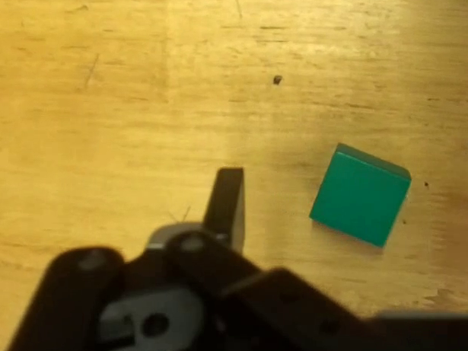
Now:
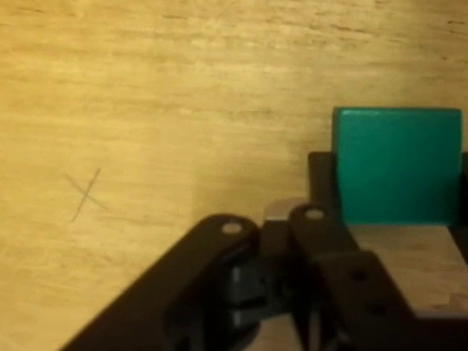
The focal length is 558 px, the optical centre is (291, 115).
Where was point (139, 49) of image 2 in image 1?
[212, 124]
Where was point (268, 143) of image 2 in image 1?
[304, 186]
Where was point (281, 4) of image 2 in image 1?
[309, 90]
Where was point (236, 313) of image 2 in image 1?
on the gripper
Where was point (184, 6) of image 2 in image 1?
[242, 93]
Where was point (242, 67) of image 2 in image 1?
[284, 134]
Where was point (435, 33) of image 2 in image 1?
[419, 107]
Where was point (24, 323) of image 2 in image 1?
hidden
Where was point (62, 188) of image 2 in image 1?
[163, 220]
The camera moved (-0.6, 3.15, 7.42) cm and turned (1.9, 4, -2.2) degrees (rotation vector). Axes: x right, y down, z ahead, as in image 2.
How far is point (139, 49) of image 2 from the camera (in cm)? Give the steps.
Match in image 1: (212, 124)
Lens distortion: small
Without the rotation = (212, 124) rotated by (-1.9, -4, 2.2) degrees = (171, 139)
Disparity in y = 139 - 49 = 90 px
Pixels from centre = 139 - 115 = 24 px
Depth = (focal length * move down - pixels from centre * move ahead) / disparity = (558 * 3.15 - 24 * 7.42) / 90 = (1757.7 - 178.08) / 90 = 1579.62 / 90 = 17.6 cm
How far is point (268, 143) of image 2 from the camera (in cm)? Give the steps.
Match in image 1: (304, 186)
Lens distortion: small
Without the rotation = (304, 186) rotated by (-1.9, -4, 2.2) degrees = (262, 205)
Disparity in y = 205 - 143 = 62 px
Pixels from centre = 205 - 115 = 90 px
Depth = (focal length * move down - pixels from centre * move ahead) / disparity = (558 * 3.15 - 90 * 7.42) / 62 = (1757.7 - 667.8) / 62 = 1089.9 / 62 = 17.6 cm
